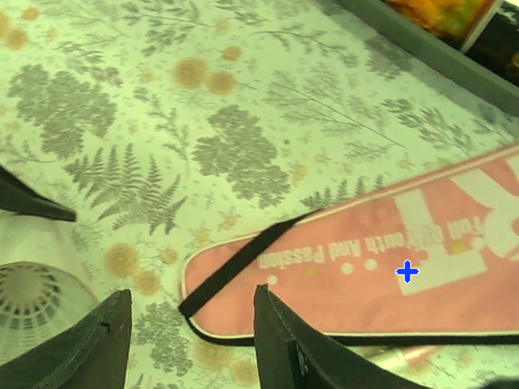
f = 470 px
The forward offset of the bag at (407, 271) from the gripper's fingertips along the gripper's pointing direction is 19.7 centimetres.
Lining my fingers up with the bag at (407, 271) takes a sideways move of 21.5 centimetres right.
